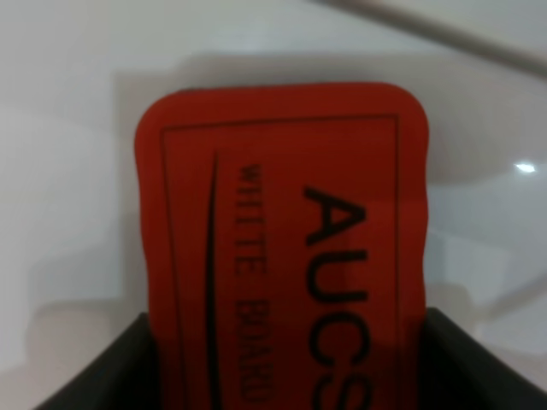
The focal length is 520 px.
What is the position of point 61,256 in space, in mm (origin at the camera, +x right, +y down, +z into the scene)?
(-50, 12, 123)

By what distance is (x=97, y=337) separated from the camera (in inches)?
5.08

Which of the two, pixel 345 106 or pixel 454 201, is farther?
pixel 454 201

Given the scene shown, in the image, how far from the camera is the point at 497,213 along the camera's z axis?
0.133 m

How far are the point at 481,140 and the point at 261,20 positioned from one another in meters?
0.060

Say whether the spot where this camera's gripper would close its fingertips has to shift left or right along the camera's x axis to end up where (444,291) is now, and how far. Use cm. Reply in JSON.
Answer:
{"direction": "right", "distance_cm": 4.2}

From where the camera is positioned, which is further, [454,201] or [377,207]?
[454,201]

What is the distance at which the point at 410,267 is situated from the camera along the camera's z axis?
0.327 feet

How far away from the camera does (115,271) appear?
0.125 metres

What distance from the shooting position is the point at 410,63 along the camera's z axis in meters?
0.122

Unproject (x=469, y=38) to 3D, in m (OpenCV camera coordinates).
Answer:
(0.045, -0.039, 0.121)

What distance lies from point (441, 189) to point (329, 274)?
0.047 m

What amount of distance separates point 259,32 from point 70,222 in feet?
0.200

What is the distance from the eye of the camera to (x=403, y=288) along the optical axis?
100mm

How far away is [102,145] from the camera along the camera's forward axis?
117 mm

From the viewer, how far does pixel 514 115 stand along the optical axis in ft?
0.420

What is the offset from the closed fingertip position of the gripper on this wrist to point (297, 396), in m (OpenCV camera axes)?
(0.002, 0.007, -0.020)

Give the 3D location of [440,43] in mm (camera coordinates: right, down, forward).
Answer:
(38, -38, 121)

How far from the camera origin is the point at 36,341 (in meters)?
0.128

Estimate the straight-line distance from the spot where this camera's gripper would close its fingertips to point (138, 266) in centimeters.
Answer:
3.9

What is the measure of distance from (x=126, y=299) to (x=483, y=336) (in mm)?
94

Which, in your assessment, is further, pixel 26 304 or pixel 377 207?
pixel 26 304

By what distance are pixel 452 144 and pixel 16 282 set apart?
4.30 inches
